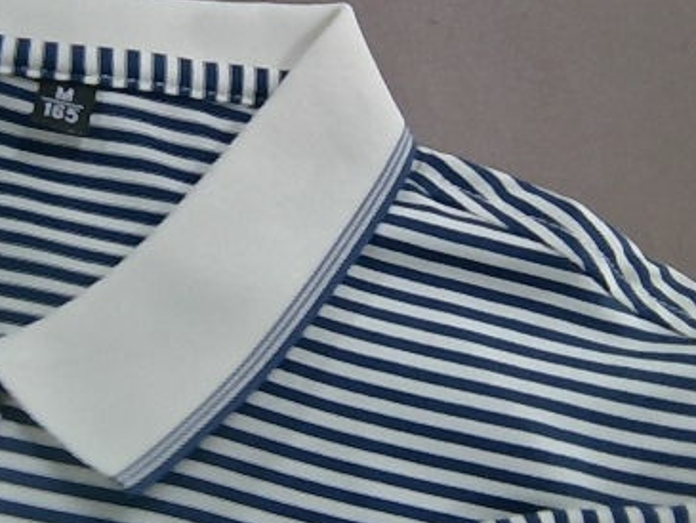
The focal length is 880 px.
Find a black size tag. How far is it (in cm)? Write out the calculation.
Pixel: (63, 107)
Edges: (36, 100), (90, 112)
Size in the image = √((90 − 36)² + (112 − 100)²) = 55 px
True size ≈ 1.3 cm
Depth = focal length × true size / size in the image = 880 × 1.3 / 55 = 20.8 cm
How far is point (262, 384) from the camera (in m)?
0.203
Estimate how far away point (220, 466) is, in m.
0.195
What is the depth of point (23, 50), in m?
0.221
